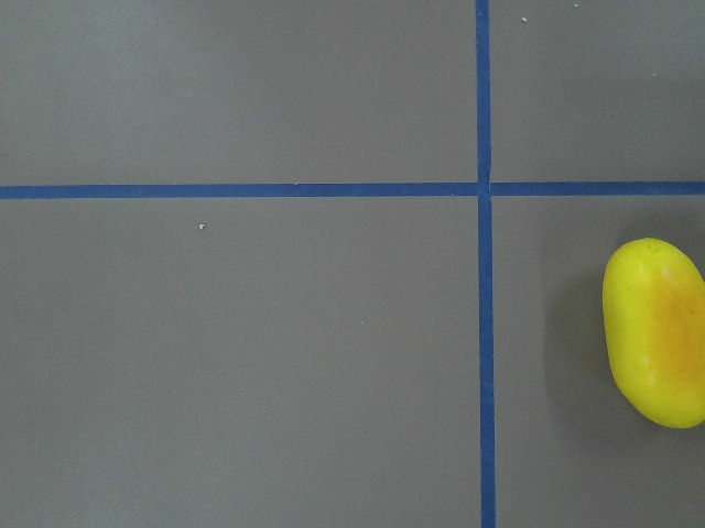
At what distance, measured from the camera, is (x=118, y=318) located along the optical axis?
15.01 inches

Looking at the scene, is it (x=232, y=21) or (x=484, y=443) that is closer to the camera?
(x=484, y=443)

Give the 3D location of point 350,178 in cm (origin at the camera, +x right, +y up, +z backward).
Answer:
(-0.1, 6.5, -37.8)

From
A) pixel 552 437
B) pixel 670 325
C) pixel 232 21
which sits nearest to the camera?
pixel 670 325

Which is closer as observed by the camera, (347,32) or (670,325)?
(670,325)

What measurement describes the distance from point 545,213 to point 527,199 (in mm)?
17

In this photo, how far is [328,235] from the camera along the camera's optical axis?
376 mm

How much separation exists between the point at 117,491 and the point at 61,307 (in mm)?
142

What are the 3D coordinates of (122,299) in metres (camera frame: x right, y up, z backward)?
(-0.172, -0.025, -0.382)

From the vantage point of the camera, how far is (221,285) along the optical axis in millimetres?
379

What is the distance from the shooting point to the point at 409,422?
1.201 feet

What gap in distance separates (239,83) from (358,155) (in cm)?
10.6

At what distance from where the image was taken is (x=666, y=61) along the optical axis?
1.213 ft

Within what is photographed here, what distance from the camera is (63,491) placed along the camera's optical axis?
37.5 centimetres

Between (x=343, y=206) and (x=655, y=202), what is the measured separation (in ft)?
0.74

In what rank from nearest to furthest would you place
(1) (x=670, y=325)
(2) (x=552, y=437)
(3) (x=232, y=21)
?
1. (1) (x=670, y=325)
2. (2) (x=552, y=437)
3. (3) (x=232, y=21)

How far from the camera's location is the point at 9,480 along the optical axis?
375mm

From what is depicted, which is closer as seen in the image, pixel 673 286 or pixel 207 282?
pixel 673 286

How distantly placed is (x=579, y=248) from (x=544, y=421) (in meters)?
0.13

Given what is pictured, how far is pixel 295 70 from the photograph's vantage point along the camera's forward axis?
1.260 feet

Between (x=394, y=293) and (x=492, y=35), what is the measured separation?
20.4cm

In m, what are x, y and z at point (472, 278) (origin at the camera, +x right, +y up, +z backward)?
(0.086, -0.009, -0.369)

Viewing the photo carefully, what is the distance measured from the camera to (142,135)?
38.8 cm
